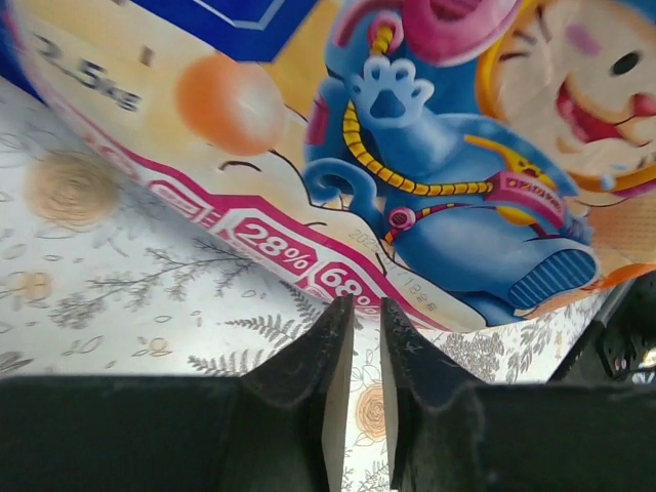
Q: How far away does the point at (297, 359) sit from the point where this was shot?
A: 9.1 cm
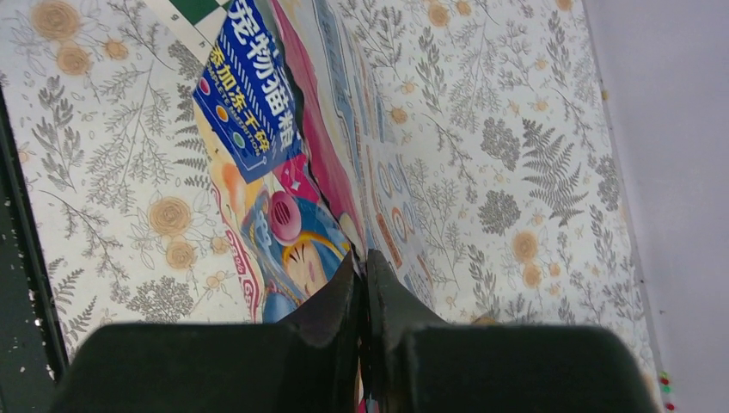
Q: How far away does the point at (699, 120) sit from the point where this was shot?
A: 44.8 cm
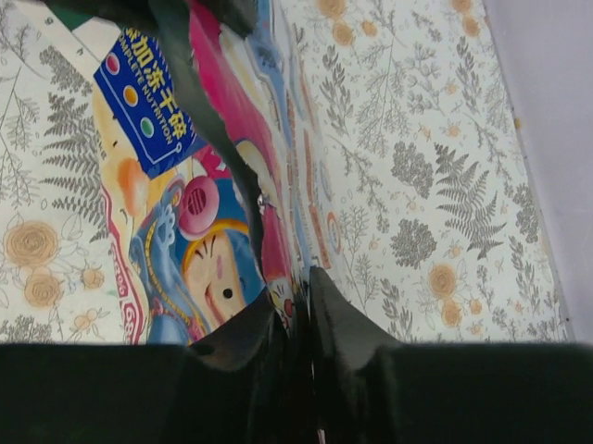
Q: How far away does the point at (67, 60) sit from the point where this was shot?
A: 37.6 cm
